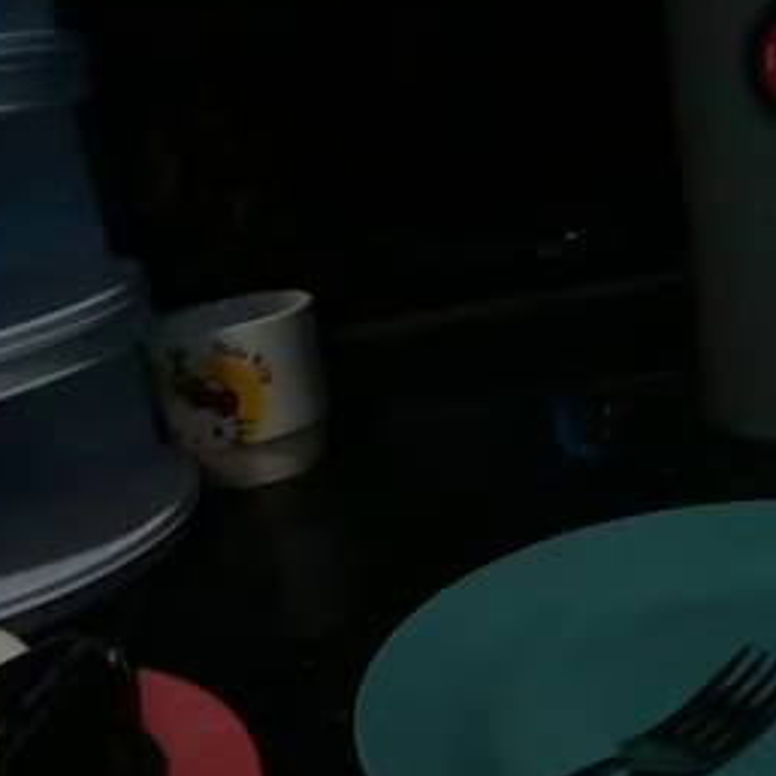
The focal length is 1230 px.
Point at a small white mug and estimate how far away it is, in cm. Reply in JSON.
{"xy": [243, 375], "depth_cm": 57.5}
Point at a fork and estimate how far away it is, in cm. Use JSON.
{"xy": [750, 692], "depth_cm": 34.0}
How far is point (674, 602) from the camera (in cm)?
40.1
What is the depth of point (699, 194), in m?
0.510
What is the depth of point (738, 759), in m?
0.311
